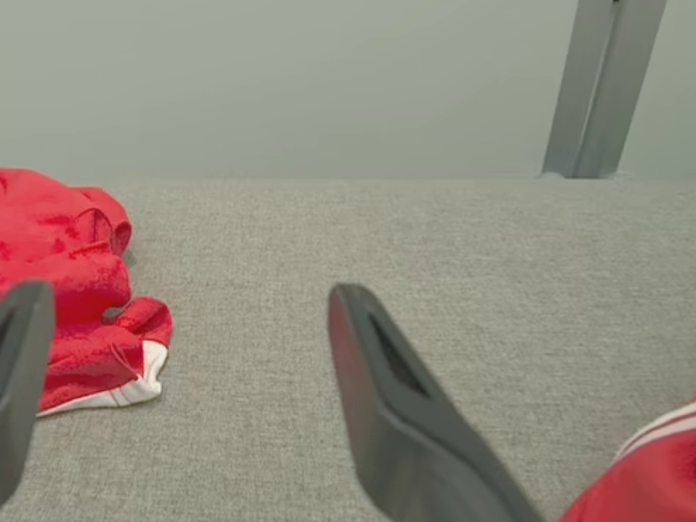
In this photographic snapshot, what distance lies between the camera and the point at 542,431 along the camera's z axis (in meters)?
0.270

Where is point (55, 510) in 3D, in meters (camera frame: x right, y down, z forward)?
(-0.098, 0.086, 0.217)

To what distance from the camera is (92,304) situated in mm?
274

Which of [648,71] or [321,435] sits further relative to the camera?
[648,71]

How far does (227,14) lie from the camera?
0.678 metres

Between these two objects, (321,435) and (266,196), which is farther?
(266,196)

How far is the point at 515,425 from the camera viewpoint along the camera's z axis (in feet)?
0.891

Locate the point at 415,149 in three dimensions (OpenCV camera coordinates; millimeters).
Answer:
(67, -117, 769)

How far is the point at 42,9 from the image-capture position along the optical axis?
654 mm

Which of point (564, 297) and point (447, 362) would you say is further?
point (564, 297)

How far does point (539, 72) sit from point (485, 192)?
1.097 feet

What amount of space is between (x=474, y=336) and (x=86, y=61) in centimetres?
55.0

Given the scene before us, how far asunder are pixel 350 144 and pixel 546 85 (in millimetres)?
193

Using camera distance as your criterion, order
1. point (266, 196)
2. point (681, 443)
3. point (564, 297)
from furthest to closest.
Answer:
point (266, 196) > point (564, 297) > point (681, 443)

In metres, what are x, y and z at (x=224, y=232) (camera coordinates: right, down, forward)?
(-0.068, -0.016, 0.381)

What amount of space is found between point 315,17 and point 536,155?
27.3cm

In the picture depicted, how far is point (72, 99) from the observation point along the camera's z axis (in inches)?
27.79

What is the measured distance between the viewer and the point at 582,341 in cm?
31.6

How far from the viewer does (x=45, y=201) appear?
1.067ft

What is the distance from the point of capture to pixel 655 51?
741 millimetres

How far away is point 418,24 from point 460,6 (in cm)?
4.0

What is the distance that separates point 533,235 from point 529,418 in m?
0.145

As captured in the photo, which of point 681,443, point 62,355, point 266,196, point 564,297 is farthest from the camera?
point 266,196
